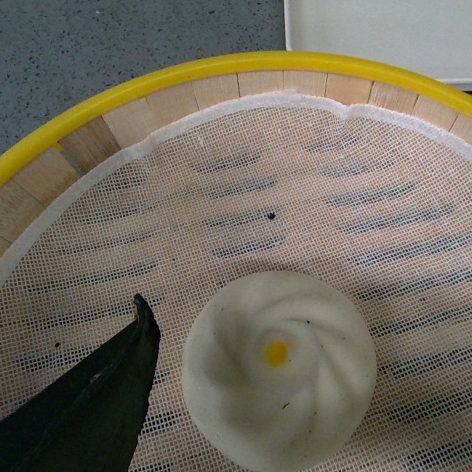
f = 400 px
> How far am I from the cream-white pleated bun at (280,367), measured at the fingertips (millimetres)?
14
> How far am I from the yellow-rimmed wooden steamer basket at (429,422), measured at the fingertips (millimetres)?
56
